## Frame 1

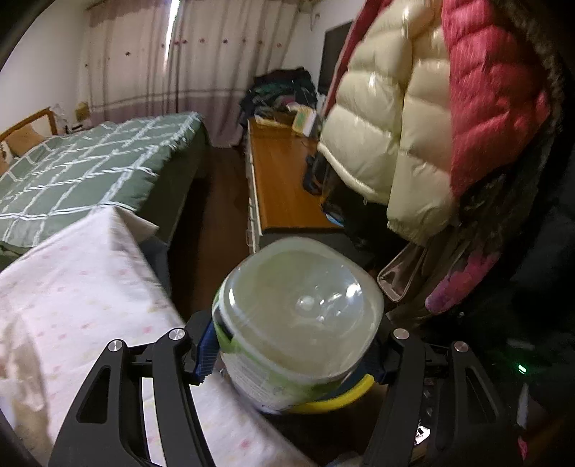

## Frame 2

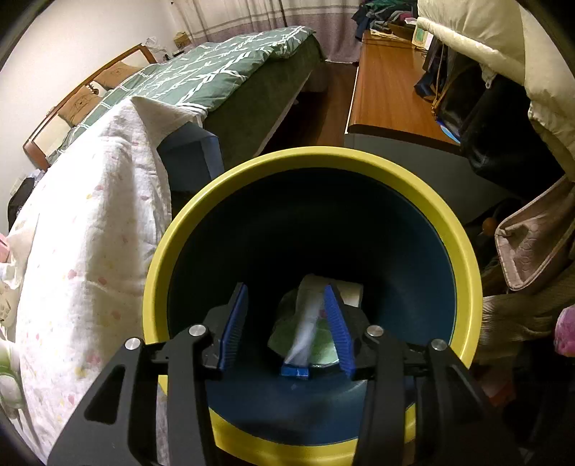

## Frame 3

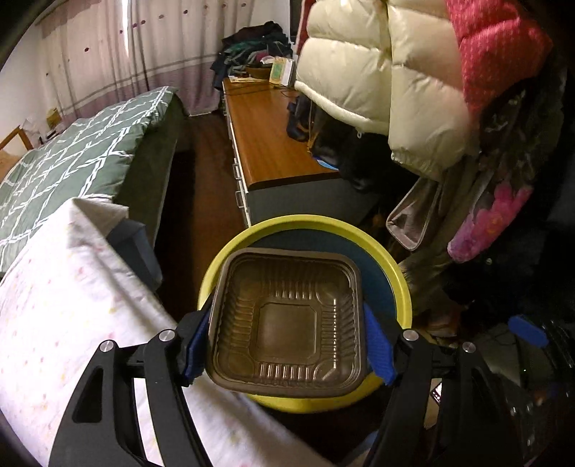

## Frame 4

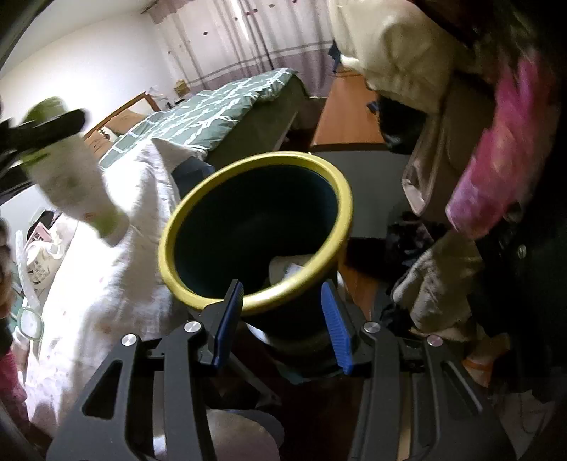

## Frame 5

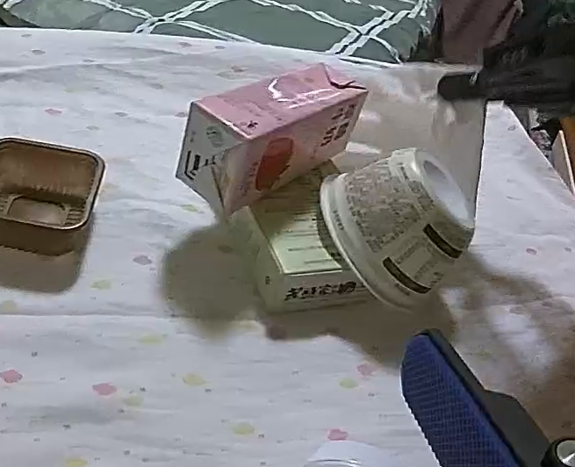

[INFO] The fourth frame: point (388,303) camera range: 65.2 cm
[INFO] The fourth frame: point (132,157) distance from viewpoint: 36.3 cm
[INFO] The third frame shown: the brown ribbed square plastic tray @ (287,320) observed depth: 10.9 cm
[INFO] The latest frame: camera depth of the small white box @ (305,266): 27.5 cm
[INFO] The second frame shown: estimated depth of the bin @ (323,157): 17.7 cm
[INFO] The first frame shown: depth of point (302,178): 91.9 cm
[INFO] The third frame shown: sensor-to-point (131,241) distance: 38.2 cm
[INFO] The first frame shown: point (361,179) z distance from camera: 37.7 cm
